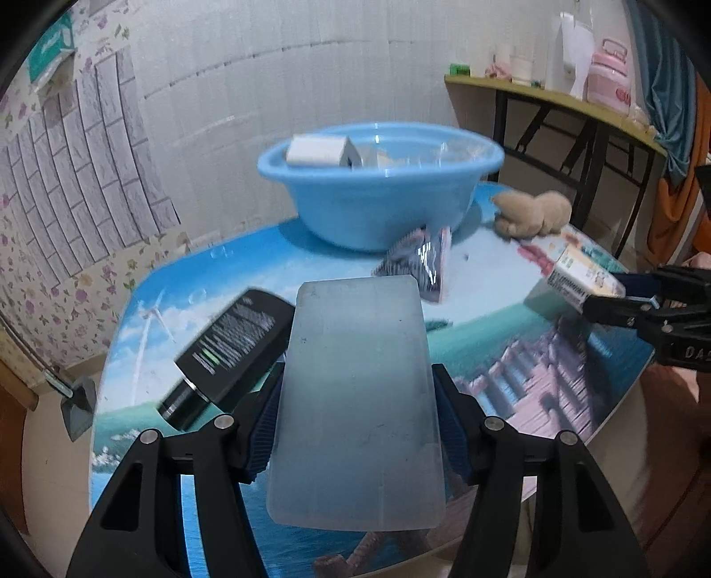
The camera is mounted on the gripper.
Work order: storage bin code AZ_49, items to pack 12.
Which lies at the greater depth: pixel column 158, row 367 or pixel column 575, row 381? pixel column 158, row 367
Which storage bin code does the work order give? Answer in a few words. AZ_49
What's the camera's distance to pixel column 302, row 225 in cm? 31.8 cm
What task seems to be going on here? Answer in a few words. Picking up items from a table
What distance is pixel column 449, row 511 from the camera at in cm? 10.0 cm
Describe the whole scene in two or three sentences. A black gripper holds a translucent, pale block over a table with a printed seaside picture on it. A black bottle, a dark shiny packet, a beige plush toy and a light blue basin with items in it are on the table, and another gripper at the right is by a small box. Behind are a pale wall, floral wallpaper, and a second table with a pink container on it.
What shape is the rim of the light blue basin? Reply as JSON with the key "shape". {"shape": "round"}
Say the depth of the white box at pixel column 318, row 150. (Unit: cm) 17.0 cm
